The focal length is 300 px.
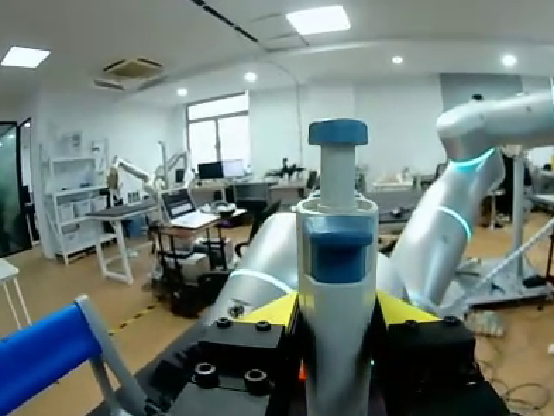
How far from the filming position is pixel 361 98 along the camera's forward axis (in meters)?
4.905

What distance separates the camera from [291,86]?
5.336 metres

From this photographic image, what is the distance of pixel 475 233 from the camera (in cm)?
343.4

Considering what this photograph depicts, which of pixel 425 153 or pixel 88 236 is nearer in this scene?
pixel 88 236

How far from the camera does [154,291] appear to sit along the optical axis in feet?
9.013

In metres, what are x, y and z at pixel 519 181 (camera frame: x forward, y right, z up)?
(1.729, 1.827, 0.171)

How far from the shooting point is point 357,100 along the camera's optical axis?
494.2 cm

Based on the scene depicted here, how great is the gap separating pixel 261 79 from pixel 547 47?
4600mm

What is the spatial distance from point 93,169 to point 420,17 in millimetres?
5144

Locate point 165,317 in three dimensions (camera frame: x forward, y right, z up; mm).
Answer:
(2245, -946, -904)

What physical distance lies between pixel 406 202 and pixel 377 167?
9.961 feet

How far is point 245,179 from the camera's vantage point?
5.611 meters

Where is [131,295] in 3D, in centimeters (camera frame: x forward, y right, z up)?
(265.3, -147.2, -87.4)

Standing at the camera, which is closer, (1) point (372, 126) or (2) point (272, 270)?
(2) point (272, 270)

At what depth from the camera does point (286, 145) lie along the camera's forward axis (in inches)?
219.52

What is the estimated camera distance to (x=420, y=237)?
1.236ft

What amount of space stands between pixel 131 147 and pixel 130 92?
105.2 centimetres

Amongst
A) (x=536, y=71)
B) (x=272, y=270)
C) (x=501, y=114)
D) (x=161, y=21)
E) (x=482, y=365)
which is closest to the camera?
(x=272, y=270)

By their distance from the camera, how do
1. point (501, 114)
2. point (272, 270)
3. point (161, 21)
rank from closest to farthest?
1. point (272, 270)
2. point (501, 114)
3. point (161, 21)

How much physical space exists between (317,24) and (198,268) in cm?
276.0

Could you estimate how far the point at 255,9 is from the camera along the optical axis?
8.026 feet

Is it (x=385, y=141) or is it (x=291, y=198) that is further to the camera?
(x=385, y=141)

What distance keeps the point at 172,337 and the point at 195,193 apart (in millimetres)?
4122
